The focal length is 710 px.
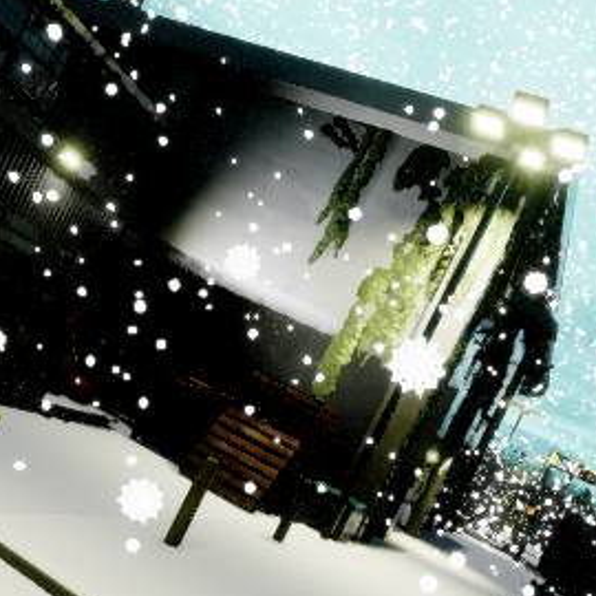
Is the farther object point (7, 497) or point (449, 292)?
point (449, 292)

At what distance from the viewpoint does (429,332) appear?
1539 cm

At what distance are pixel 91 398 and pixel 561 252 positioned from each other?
14.5 metres

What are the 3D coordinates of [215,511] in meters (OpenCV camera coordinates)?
(-1.55, 4.00, 12.67)

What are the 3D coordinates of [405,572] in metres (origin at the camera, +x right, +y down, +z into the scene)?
(2.50, 6.37, 15.53)

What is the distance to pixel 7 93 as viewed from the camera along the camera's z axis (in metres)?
15.6

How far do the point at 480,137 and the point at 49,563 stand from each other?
595 inches

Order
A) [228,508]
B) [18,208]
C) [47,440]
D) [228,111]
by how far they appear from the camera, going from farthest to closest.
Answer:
[228,111] > [18,208] > [228,508] > [47,440]

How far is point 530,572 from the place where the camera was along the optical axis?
45746 mm

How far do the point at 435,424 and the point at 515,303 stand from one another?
242 inches

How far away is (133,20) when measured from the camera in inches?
883

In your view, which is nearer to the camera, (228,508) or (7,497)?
(7,497)

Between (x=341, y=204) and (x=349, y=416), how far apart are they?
6.52 meters

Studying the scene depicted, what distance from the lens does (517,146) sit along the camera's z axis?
16.1 meters

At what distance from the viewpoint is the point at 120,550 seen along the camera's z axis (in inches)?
278

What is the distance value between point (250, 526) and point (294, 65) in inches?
512

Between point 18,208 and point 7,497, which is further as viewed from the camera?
point 18,208

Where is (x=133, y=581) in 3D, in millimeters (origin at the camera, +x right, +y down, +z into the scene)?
(-1566, 2697, 6302)

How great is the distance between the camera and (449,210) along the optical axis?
1813 centimetres

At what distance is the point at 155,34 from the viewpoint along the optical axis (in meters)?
22.0

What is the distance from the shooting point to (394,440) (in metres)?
16.8

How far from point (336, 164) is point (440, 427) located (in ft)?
26.0

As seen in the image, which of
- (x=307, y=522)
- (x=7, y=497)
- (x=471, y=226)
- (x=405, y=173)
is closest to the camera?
(x=7, y=497)
